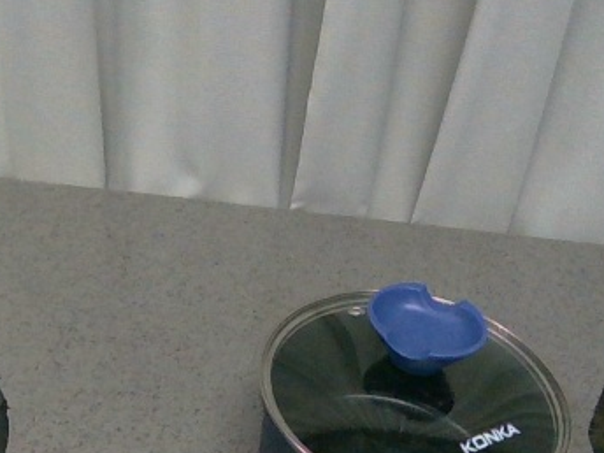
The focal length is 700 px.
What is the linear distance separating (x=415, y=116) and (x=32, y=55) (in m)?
0.370

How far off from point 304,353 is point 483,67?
0.350 m

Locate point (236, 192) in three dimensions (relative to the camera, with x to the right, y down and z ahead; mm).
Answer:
(-69, -35, 724)

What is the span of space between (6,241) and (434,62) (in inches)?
16.72

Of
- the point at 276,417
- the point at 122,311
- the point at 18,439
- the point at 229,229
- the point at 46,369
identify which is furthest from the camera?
the point at 229,229

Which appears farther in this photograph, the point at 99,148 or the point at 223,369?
the point at 99,148

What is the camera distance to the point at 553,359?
1.886 ft

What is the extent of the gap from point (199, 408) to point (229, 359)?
0.057 metres

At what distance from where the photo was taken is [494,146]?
0.683 metres

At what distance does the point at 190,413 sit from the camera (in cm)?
46.5

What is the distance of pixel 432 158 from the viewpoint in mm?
691

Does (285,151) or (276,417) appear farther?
(285,151)

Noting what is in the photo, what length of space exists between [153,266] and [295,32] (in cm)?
24.9

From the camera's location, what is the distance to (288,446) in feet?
1.148

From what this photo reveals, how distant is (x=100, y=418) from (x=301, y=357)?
0.491 ft

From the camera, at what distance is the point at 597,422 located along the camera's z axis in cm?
10.2

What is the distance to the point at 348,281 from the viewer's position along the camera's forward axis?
631 millimetres

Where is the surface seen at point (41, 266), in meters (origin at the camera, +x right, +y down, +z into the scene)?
(-0.229, 0.034, 0.596)

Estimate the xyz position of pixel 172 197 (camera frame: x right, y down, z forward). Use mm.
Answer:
(-135, -30, 727)

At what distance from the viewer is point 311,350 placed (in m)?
0.411

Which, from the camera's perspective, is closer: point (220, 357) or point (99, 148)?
point (220, 357)

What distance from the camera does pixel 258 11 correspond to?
0.629 meters

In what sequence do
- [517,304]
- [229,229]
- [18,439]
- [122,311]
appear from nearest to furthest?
1. [18,439]
2. [122,311]
3. [517,304]
4. [229,229]
